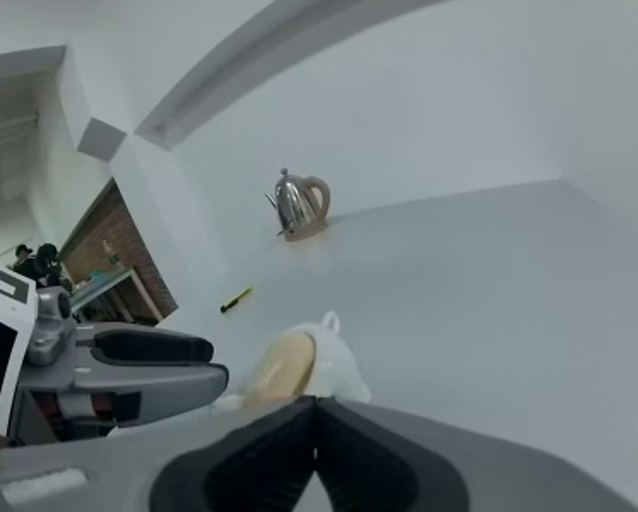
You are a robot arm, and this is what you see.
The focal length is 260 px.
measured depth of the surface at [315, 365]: 20.4 cm.
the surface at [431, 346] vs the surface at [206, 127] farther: The surface at [206, 127].
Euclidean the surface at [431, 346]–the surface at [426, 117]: 71.8 cm.
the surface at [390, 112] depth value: 74.9 cm.
